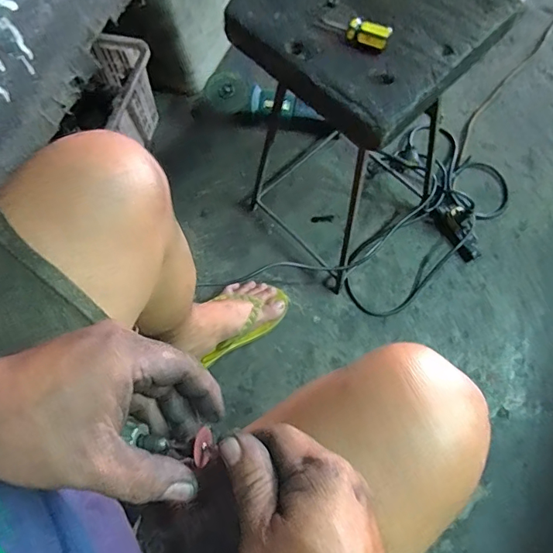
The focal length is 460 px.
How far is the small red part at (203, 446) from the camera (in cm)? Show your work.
Opposite edges: (207, 425), (198, 468)
Physical size across the line of sight ≈ 2.6 cm
Apparent size = √((207 − 198)² + (468 − 425)²) = 44 px
Distance from the camera = focal length × physical size ÷ apparent size = 460 × 2.6 ÷ 44 = 27.2 cm
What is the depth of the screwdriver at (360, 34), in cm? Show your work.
Opposite edges: (320, 20), (388, 40)
Physical size across the line of sight ≈ 7.5 cm
Apparent size = √((388 − 320)² + (40 − 20)²) = 71 px
Distance from the camera = focal length × physical size ÷ apparent size = 460 × 7.5 ÷ 71 = 48.6 cm
